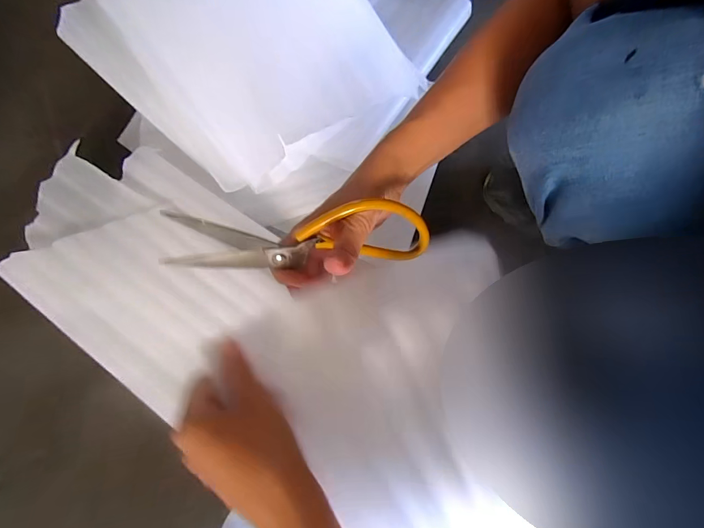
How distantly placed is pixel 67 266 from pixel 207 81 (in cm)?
31.5

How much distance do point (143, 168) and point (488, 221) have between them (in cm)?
51.2

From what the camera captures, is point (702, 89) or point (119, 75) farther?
point (119, 75)

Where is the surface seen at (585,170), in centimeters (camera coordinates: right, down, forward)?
(12.8, -5.1, 20.6)

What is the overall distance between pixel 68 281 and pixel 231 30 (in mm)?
413

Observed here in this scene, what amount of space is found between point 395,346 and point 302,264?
0.319 ft

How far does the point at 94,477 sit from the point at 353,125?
25.01 inches

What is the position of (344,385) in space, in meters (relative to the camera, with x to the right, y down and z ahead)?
(-0.005, 0.082, 0.248)

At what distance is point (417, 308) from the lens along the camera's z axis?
27.3 cm

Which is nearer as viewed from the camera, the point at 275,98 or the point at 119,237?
the point at 119,237

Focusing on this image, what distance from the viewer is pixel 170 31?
1.668 ft

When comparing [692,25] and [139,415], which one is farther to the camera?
[139,415]

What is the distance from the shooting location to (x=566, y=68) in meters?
0.203

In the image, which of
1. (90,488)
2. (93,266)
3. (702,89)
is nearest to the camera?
(702,89)

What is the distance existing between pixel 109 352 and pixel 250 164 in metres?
0.324

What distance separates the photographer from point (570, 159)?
0.678 ft

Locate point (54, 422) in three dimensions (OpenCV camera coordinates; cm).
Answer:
(-42.9, 22.9, 52.5)

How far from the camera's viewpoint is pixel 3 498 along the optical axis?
0.505 metres

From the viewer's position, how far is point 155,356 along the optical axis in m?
0.467

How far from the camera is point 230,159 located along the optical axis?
55.3 cm

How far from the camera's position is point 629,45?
0.184m

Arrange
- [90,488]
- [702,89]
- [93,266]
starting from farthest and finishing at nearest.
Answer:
1. [90,488]
2. [93,266]
3. [702,89]

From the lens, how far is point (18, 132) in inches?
25.28
